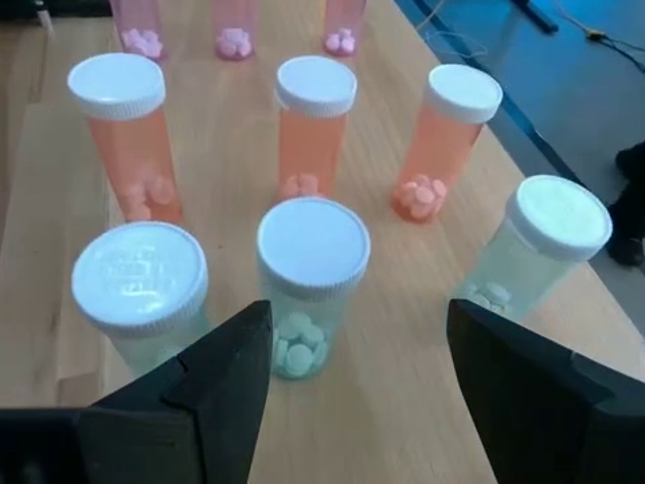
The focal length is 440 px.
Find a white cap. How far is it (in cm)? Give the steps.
Position in the image: (116, 81)
Endpoints: (69, 86), (164, 86)
Size in the image = 164 - 69 = 95 px
Real size ~ 2.6 cm
Depth = focal length * real size / size in the image = 440 * 2.6 / 95 = 12.0 cm
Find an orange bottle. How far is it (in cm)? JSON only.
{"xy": [461, 100], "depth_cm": 14.8}
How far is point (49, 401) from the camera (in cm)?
26.5
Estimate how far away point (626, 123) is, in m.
2.10
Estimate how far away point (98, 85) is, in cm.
12.6
